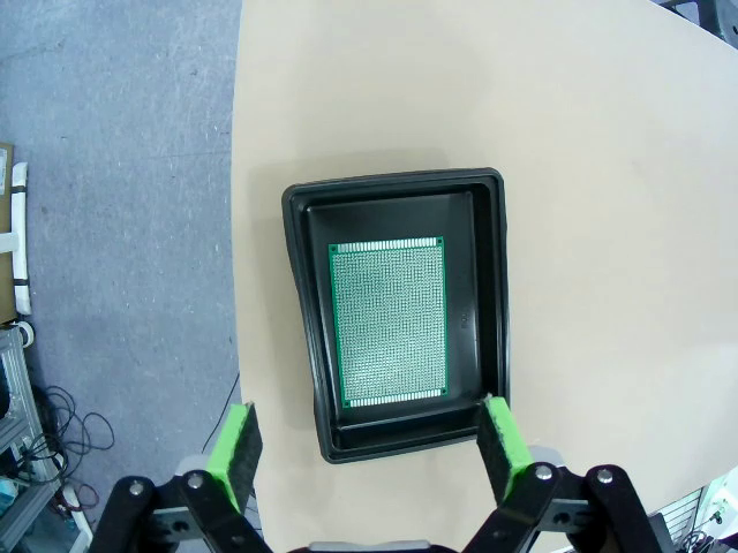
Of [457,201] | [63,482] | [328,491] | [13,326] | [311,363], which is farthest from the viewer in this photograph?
[63,482]

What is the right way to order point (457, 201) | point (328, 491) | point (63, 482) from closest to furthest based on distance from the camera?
point (457, 201)
point (328, 491)
point (63, 482)

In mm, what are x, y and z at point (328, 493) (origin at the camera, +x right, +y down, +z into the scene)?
(-34, 173, 309)

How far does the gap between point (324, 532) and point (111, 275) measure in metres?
1.054

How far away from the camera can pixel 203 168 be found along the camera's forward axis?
3.416ft

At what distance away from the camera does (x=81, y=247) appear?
1023 mm

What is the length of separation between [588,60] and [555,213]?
141mm

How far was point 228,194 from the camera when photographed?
3.484ft

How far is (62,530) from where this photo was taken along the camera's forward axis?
3.784 ft

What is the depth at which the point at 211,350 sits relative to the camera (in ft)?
3.720

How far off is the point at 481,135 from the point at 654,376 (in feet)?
0.963

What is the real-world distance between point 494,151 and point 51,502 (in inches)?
74.25

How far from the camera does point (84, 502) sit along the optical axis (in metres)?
1.154

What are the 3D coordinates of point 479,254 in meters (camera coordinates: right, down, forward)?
(0.076, -0.019, 0.280)

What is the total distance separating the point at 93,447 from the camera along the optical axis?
112.8 cm

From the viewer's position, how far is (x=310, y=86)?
256 millimetres

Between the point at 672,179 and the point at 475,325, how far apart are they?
0.804 feet

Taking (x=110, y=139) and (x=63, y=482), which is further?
(x=63, y=482)

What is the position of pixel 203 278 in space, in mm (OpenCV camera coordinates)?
(-462, -11, 1094)

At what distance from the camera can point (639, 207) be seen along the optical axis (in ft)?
1.009

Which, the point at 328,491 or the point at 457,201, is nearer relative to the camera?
the point at 457,201

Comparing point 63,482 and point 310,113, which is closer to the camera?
point 310,113

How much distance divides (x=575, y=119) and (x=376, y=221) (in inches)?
7.27
